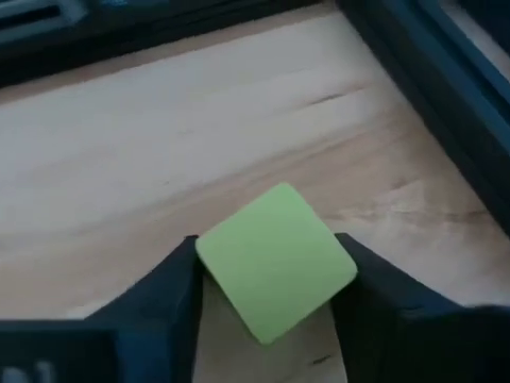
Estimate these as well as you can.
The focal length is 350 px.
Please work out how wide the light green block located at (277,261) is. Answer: 2.8 centimetres.
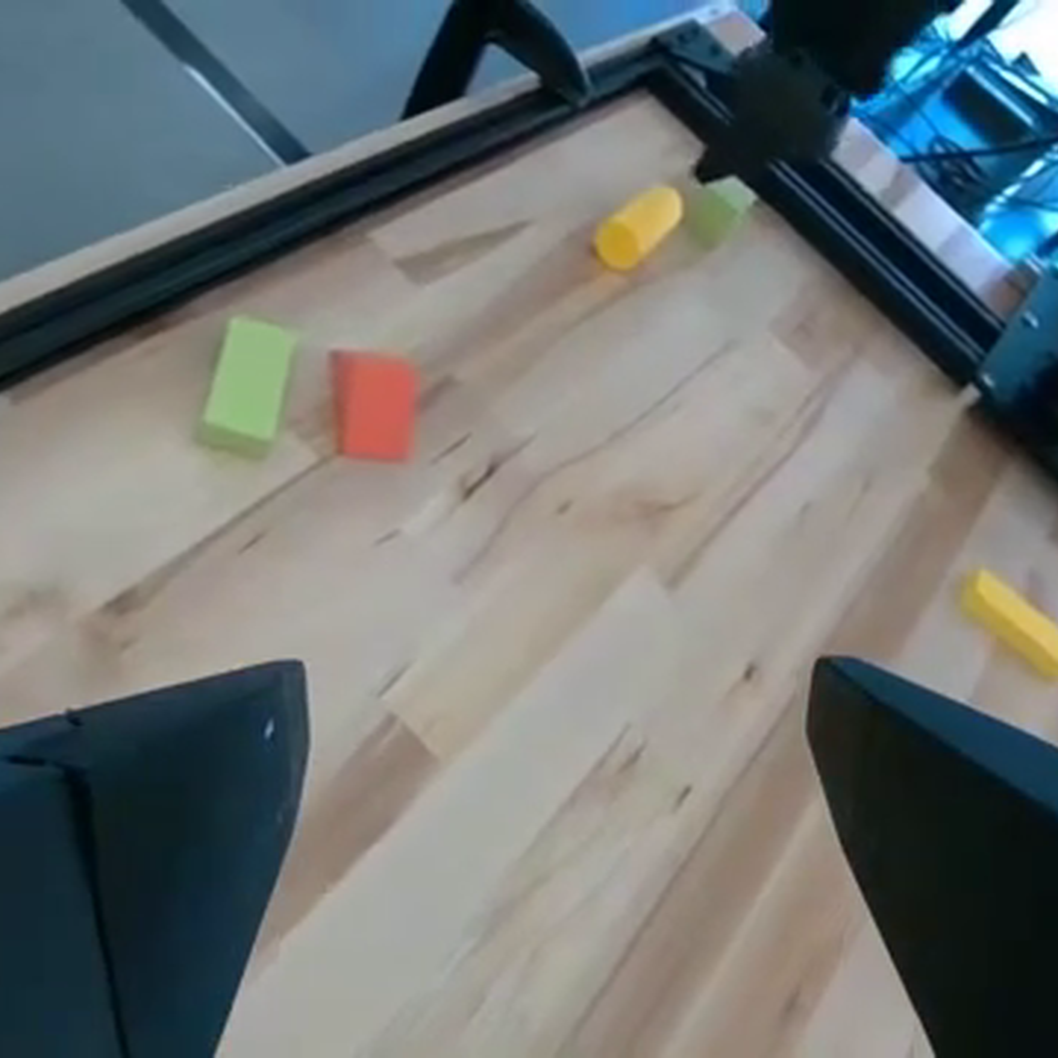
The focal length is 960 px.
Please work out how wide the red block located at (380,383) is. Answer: 3.6 centimetres.
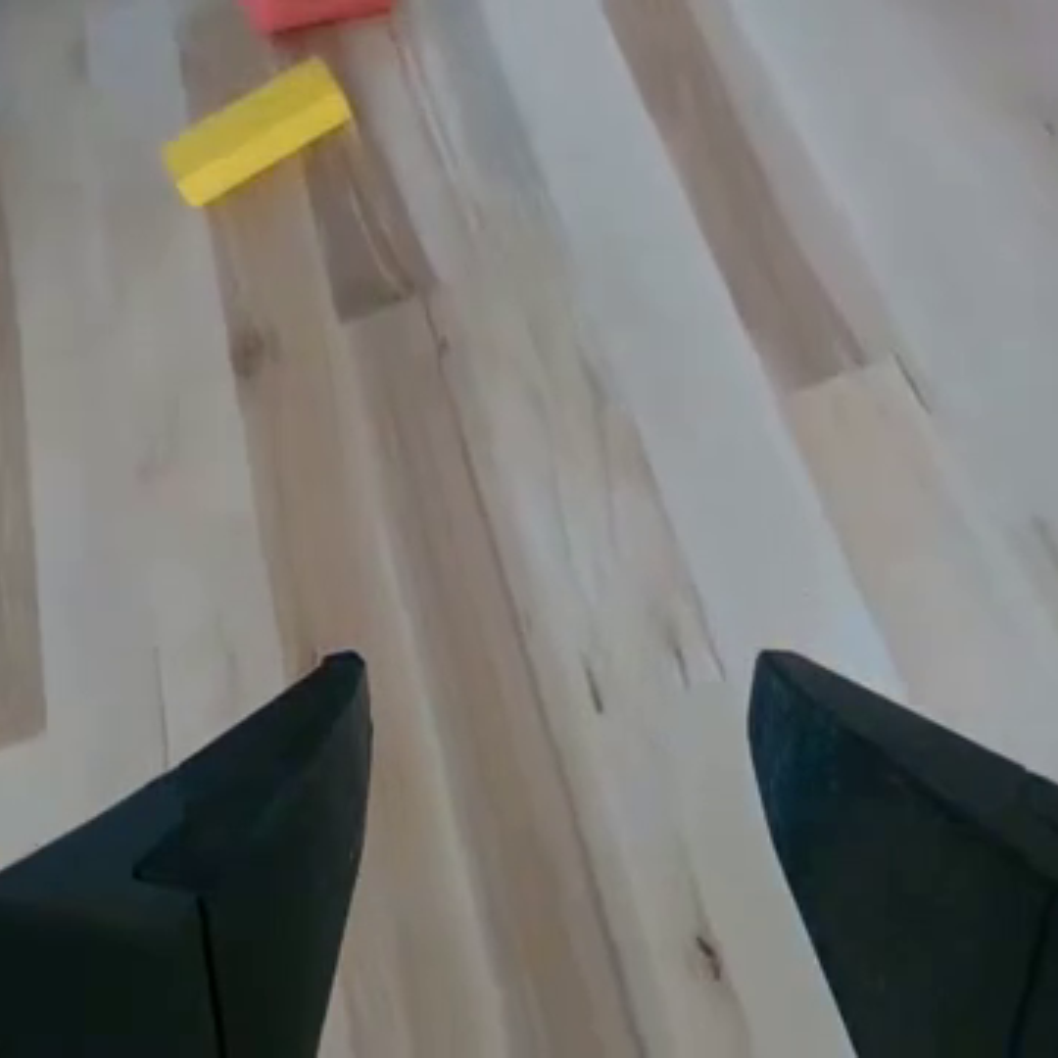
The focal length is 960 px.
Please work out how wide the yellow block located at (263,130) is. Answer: 2.9 centimetres.
